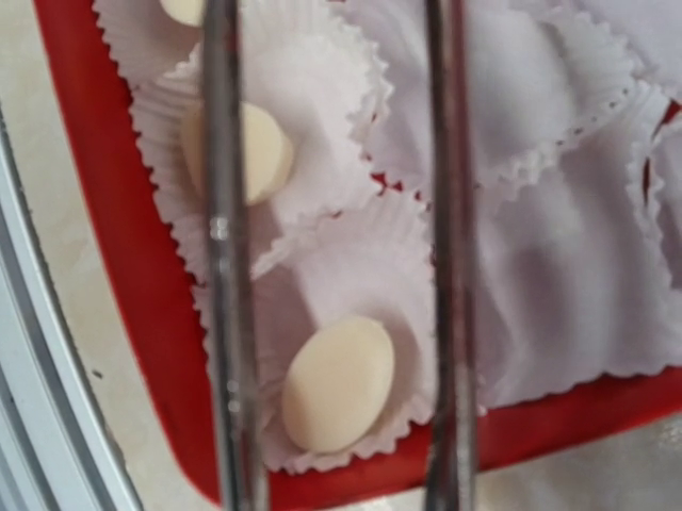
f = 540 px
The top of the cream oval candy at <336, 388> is 0.025 m above the work surface.
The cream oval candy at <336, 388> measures 0.027 m across.
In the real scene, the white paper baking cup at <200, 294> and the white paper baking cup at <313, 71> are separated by 0.070 m, point to point.
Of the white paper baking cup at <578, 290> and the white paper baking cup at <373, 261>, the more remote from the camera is the white paper baking cup at <373, 261>.
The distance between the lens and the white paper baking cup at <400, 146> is 0.137 m.
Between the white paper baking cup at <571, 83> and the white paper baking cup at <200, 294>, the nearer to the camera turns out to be the white paper baking cup at <571, 83>.
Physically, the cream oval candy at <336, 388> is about 0.040 m in length.
